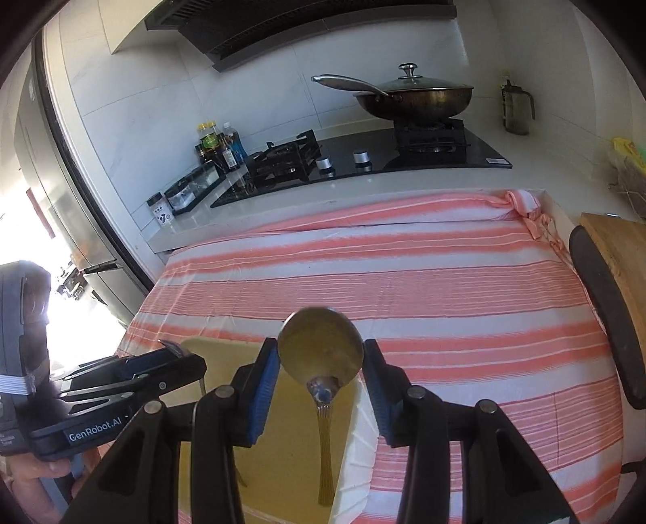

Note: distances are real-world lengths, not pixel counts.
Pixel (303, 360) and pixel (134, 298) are 1.133 metres apart.
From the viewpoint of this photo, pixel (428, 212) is 0.369 metres away.
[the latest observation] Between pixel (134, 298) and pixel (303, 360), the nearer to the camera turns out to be pixel (303, 360).
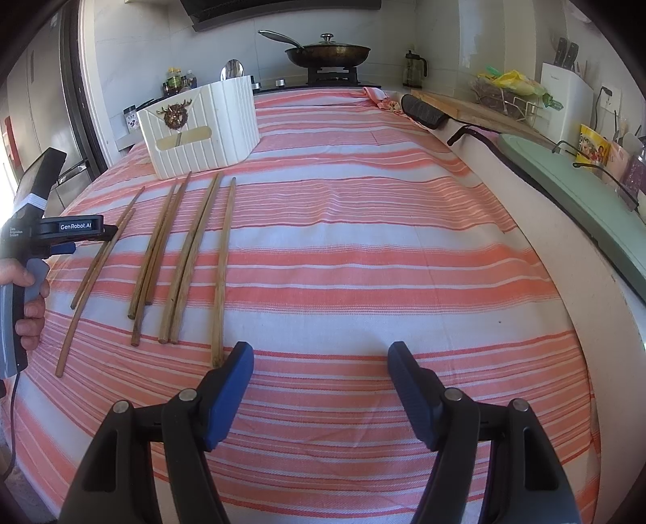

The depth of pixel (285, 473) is 0.082 metres.
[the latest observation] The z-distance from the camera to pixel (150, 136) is 0.254 metres.
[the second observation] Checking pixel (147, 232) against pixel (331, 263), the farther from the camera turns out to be pixel (147, 232).
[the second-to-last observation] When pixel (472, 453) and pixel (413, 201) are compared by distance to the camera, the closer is pixel (472, 453).
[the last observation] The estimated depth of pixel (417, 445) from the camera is 0.086 metres.
